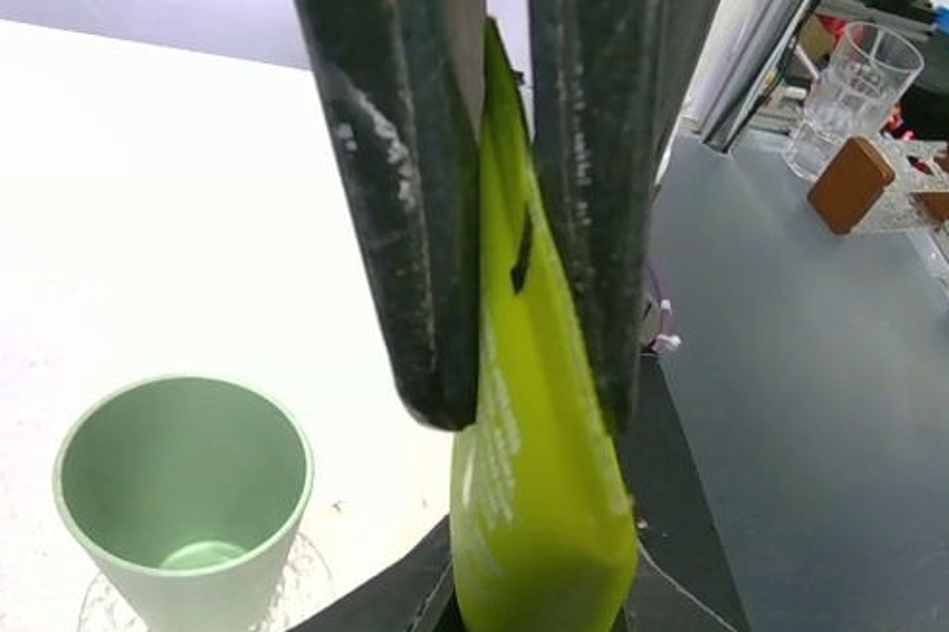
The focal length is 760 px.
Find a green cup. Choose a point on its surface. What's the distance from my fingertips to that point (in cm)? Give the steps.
Where the fingertips would meet: pixel (541, 518), depth ≈ 14.9 cm
Green cup: pixel (183, 475), depth ≈ 33.0 cm
Ahead = object depth - fingertip depth = 33.0 - 14.9 = 18.1 cm
Right of the fingertips ≈ -16.3 cm
Down from the fingertips ≈ 0.2 cm
Straight-line distance = √(ahead² + right² + down²) = √(18.1² + (-16.3)² + 0.2²) = 24.4 cm
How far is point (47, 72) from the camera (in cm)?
53.7
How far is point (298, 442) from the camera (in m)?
0.300
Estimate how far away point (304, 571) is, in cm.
40.4
